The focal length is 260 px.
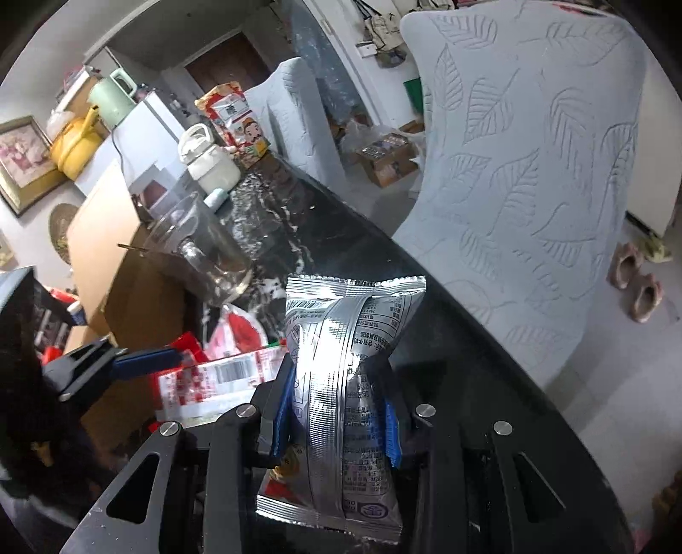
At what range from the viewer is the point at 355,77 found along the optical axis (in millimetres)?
1367

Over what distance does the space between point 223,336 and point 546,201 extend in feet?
1.47

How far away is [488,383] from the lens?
12.2 centimetres

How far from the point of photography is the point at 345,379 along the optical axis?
0.08 meters

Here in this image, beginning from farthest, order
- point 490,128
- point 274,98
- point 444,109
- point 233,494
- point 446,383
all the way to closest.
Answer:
point 274,98 → point 444,109 → point 490,128 → point 446,383 → point 233,494

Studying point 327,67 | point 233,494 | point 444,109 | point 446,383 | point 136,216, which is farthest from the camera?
point 327,67

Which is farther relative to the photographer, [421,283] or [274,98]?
[274,98]

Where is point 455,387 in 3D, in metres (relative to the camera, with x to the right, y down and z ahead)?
(0.067, 0.054, 0.130)

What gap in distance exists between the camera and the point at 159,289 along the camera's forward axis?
28.8cm

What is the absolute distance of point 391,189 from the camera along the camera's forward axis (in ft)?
5.01

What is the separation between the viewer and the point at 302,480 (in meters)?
0.08

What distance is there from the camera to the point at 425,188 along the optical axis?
19.86 inches

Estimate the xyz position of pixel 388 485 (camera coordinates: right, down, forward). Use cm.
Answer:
(1.9, 7.1, 7.5)

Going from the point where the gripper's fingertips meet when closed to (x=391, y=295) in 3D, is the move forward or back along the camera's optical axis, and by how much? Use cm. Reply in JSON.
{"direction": "back", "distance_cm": 2.6}

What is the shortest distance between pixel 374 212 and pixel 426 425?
1500mm

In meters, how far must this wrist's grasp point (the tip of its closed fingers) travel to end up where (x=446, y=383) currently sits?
0.06

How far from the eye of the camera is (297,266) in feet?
0.84

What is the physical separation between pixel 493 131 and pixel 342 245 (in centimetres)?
32.7

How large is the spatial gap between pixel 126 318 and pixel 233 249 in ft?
0.44

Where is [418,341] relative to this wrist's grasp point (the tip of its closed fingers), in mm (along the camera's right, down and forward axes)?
(51, -5, 28)

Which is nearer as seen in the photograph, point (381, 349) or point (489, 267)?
point (381, 349)

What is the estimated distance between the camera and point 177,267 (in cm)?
21.5

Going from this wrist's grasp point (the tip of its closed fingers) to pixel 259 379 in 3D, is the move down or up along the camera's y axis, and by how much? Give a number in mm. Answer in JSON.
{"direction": "down", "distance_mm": 23}

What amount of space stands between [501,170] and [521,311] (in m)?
0.23

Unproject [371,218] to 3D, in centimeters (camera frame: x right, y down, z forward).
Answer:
(19.8, -40.8, 143.7)

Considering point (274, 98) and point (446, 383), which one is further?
point (274, 98)

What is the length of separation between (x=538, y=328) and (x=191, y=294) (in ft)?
1.73
